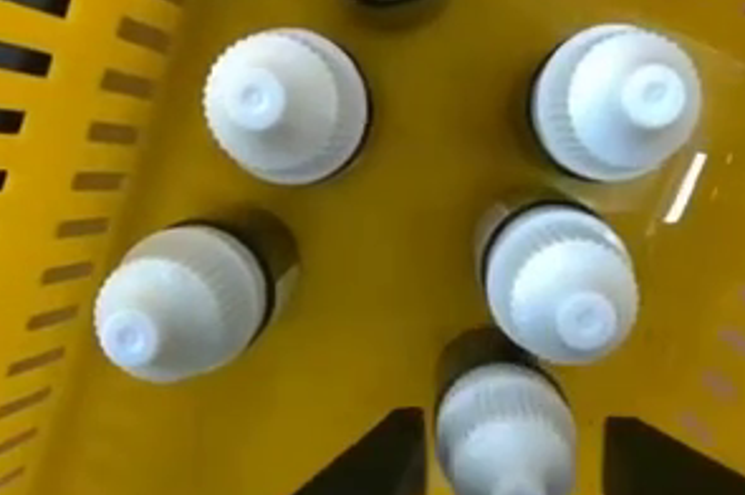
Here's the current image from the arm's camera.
Q: Is a right pan the correct fix for the white-capped dropper bottle at 617,97 being off-centre? Return JSON.
A: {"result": "yes"}
Q: Would turning the camera left swing it away from or toward the white-capped dropper bottle at 617,97? Return JSON.
A: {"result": "away from"}
